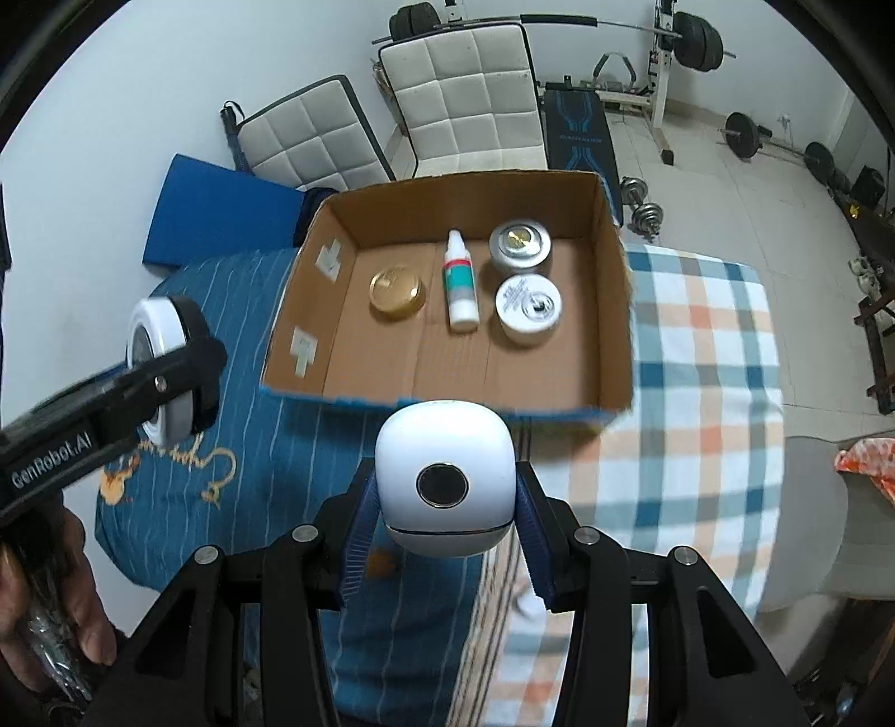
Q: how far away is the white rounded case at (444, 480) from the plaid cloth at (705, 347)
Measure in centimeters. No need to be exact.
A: About 37 centimeters.
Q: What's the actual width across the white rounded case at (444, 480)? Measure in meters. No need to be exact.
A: About 0.04 meters.
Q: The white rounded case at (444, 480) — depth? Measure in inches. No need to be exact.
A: About 4 inches.
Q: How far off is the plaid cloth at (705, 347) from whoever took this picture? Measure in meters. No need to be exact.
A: About 0.31 meters.
